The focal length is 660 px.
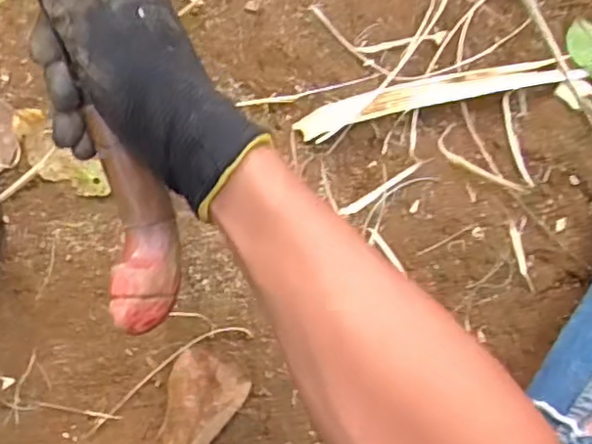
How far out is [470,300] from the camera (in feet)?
1.855

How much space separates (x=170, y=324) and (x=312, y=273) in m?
0.274

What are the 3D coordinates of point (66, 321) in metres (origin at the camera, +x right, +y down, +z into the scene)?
(-0.184, 0.079, 0.523)

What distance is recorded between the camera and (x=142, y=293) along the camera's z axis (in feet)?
1.158

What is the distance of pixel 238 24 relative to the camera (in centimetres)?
55.6

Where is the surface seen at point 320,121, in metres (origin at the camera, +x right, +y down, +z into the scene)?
(0.020, -0.083, 0.548)

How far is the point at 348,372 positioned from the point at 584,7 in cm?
47.1

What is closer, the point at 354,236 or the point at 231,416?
the point at 354,236

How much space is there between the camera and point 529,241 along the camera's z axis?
57.4 cm

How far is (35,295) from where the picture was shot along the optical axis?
520mm

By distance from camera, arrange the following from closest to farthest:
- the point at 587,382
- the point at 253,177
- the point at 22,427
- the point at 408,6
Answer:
the point at 253,177
the point at 587,382
the point at 22,427
the point at 408,6

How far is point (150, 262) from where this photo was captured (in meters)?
0.361

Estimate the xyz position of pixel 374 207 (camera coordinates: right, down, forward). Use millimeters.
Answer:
(65, -12, 553)

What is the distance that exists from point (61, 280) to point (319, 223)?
0.976 ft

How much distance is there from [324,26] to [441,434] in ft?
1.248

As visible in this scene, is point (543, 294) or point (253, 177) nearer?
point (253, 177)

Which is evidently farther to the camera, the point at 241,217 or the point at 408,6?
the point at 408,6

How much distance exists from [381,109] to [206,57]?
15.1cm

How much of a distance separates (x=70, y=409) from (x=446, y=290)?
0.323 m

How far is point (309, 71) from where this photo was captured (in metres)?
0.557

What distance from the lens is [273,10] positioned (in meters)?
0.557

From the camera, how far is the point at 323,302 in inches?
11.62

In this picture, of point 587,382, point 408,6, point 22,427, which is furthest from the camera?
point 408,6
